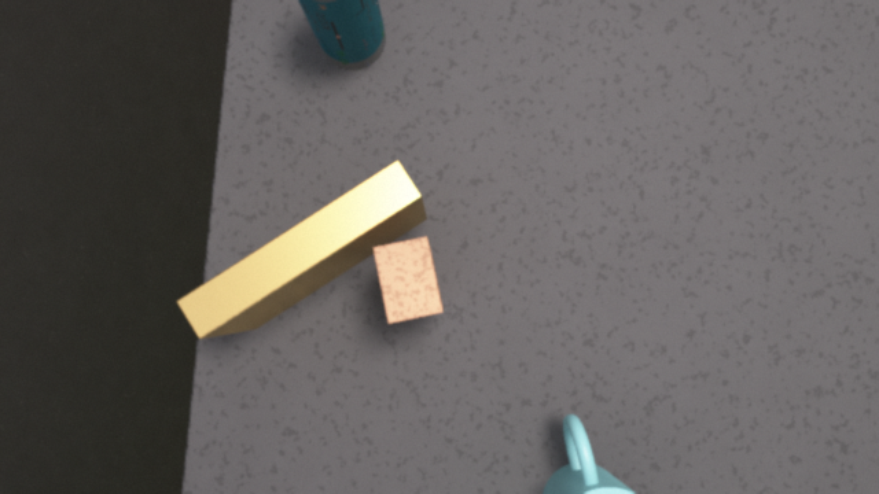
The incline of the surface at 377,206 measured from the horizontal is 0 deg.
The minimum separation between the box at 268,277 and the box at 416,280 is 11 millimeters.
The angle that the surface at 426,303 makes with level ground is 0 deg.
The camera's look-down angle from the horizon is 86 deg.
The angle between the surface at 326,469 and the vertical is 90 deg.
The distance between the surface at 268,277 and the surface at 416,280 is 91 millimeters.
